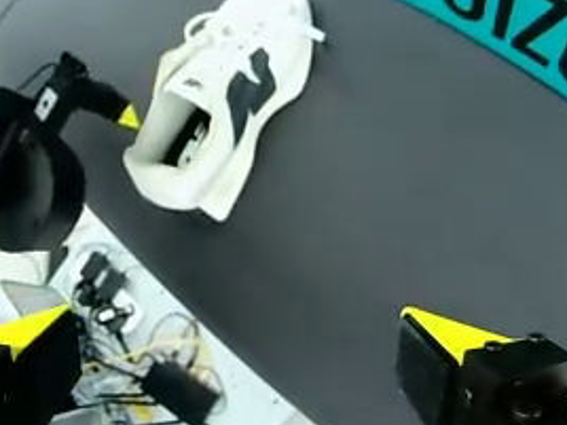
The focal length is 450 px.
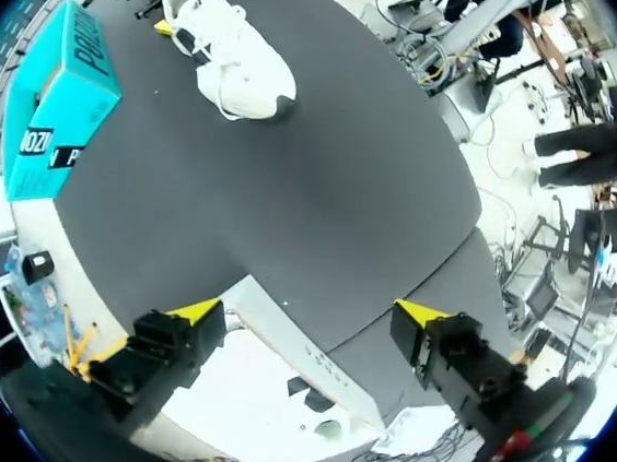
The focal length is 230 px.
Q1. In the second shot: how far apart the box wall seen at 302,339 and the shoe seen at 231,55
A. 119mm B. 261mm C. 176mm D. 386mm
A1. D. 386mm

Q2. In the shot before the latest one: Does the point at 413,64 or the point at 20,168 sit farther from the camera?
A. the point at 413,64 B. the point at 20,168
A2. A. the point at 413,64

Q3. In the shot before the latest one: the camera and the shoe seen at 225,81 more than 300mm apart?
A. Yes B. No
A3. A. Yes

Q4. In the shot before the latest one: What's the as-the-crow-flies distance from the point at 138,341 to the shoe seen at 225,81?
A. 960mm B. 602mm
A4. A. 960mm

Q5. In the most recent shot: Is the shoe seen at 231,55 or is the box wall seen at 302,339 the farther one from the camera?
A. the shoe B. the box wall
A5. B. the box wall

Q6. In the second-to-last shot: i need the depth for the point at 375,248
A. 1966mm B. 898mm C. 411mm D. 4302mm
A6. C. 411mm

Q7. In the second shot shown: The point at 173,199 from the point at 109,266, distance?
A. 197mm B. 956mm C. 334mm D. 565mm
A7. A. 197mm

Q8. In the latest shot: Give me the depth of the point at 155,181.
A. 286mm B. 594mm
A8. A. 286mm

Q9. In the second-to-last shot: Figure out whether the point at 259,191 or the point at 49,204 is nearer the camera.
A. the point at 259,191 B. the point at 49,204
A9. B. the point at 49,204

